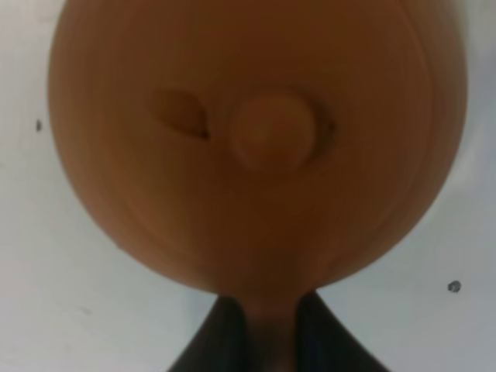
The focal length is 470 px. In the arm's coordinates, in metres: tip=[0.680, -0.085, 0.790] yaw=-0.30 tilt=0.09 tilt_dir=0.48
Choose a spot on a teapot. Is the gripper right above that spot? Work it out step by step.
Teapot: pixel (256, 139)
Spot straight below the gripper: (264, 308)
Offset right in the image ≈ 0.001 m
Offset up in the image ≈ 0.038 m
Image right, in the arm's axes = (cos(yaw), sin(yaw)) = (cos(-0.30), sin(-0.30)) = (0.955, -0.296)
Image up, in the arm's axes = (-sin(yaw), cos(yaw)) = (0.296, 0.955)
Move = offset right × image right + offset up × image up = 0.001 × (0.955, -0.296) + 0.038 × (0.296, 0.955) = (0.012, 0.036) m
Target = tip + move = (0.680, -0.085) + (0.012, 0.036) = (0.692, -0.049) m
Distance to move = √(0.012² + 0.036²) = 0.038 m
Lined up (within 0.02 m)? 0.038 ≥ 0.02, so no
